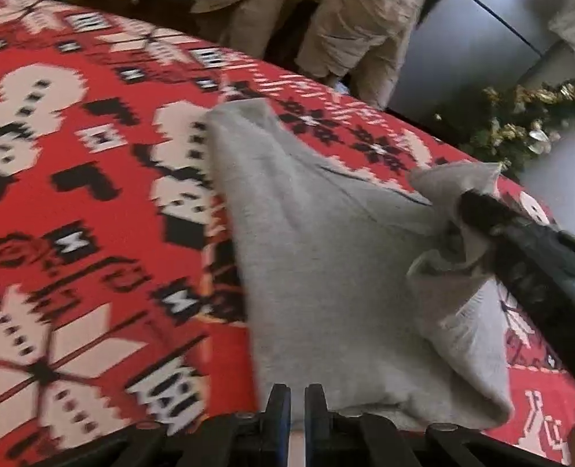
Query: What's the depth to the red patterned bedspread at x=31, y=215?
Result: 212 mm
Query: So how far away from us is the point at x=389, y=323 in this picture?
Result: 264 mm
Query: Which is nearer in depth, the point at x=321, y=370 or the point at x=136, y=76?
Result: the point at x=321, y=370
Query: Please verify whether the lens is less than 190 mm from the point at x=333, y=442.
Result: yes
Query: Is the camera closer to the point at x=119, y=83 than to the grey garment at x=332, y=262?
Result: no
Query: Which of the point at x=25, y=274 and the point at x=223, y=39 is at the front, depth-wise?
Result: the point at x=25, y=274
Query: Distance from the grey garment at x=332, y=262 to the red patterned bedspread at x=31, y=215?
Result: 184 mm
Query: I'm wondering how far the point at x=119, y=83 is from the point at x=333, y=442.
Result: 316 mm
